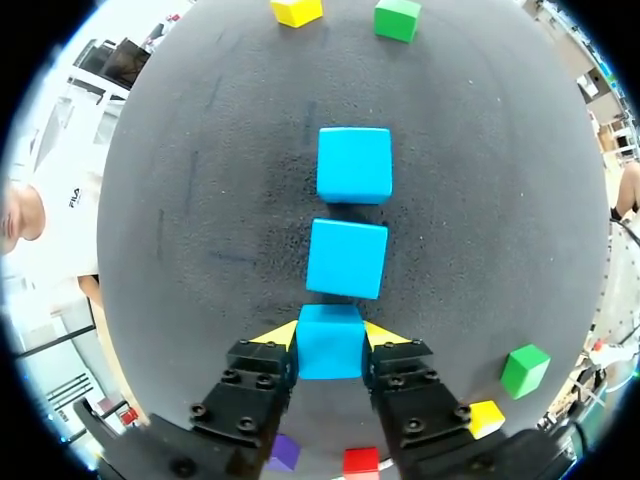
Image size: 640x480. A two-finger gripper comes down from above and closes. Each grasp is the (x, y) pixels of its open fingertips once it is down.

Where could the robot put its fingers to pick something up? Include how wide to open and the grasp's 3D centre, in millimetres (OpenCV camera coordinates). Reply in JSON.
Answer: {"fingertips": [[304, 174], [406, 175]], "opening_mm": 53, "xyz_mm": [13, -36, 103]}

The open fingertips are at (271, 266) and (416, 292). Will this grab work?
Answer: Yes

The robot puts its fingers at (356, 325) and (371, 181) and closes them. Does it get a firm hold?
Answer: No

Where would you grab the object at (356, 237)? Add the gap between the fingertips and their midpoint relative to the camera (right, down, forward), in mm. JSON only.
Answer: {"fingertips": [[296, 246], [399, 261]], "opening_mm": 53, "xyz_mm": [9, 5, 106]}

